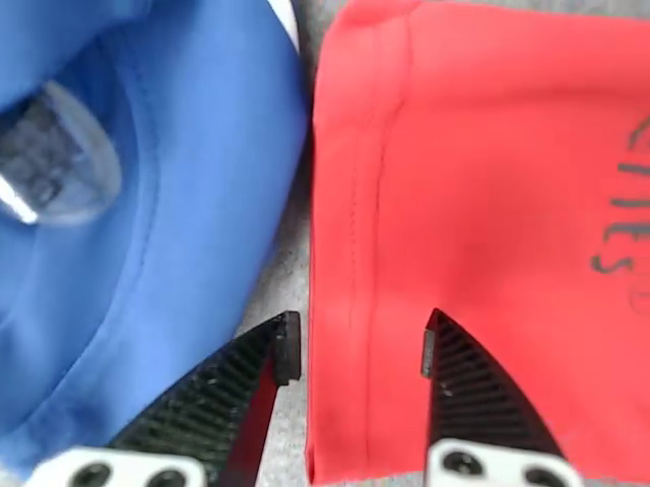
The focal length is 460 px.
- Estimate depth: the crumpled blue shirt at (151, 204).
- 135mm.
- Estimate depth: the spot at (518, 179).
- 129mm.
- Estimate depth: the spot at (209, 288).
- 143mm.
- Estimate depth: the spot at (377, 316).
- 144mm.
